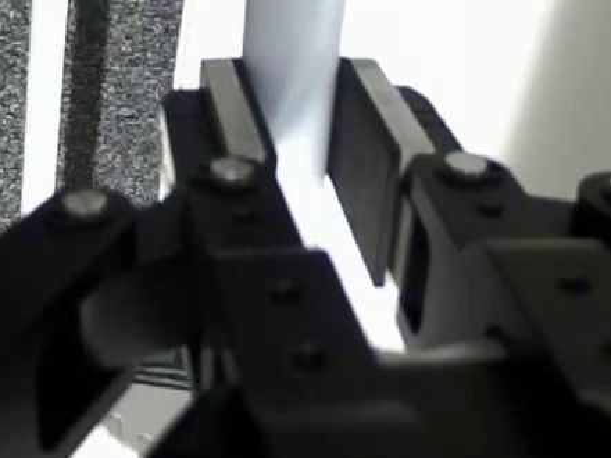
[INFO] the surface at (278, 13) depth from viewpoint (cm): 16.2
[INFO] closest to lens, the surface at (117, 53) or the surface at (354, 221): surface at (354, 221)
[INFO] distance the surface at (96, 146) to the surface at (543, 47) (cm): 57.4
